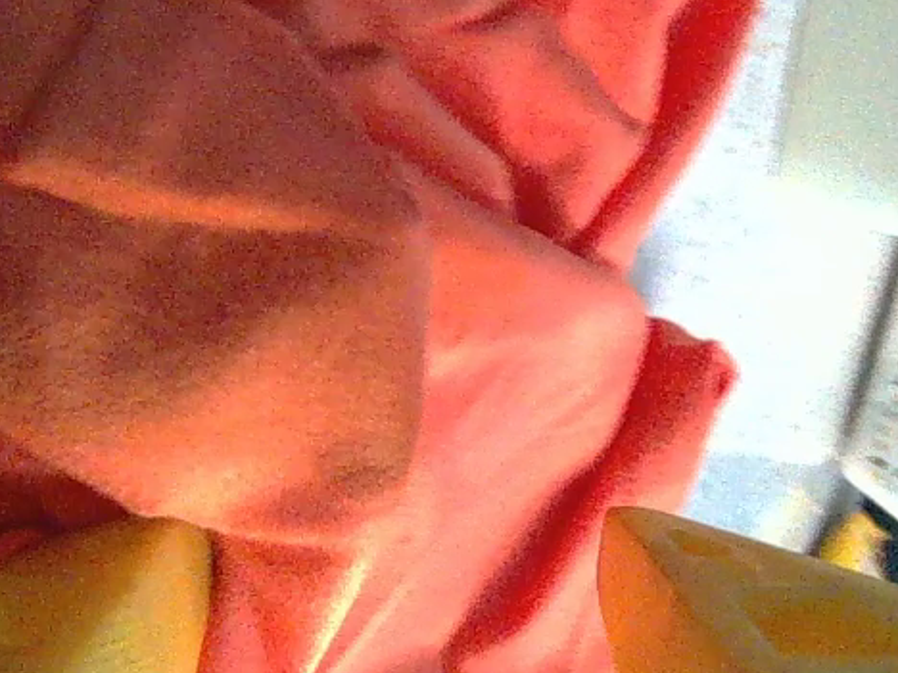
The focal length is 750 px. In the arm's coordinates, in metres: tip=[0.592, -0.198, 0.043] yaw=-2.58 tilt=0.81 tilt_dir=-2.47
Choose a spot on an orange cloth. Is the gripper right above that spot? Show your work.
Orange cloth: pixel (231, 152)
Going straight down, the gripper lands at: (391, 534)
Offset right in the picture: about -0.010 m
Offset up in the picture: about 0.049 m
Picture right, in the arm's axes = (cos(yaw), sin(yaw)) = (cos(-2.58), sin(-2.58)) = (-0.846, -0.533)
Picture up, in the arm's axes = (-sin(yaw), cos(yaw)) = (0.533, -0.846)
Move = offset right * picture right + offset up * picture up = -0.010 * (-0.846, -0.533) + 0.049 * (0.533, -0.846) = (0.035, -0.036) m
Target = tip + move = (0.592, -0.198) + (0.035, -0.036) = (0.627, -0.234) m
Distance to move = sqrt(0.035^2 + (-0.036)^2) = 0.050 m
Lined up (within 0.02 m)? 0.050 >= 0.02, so no
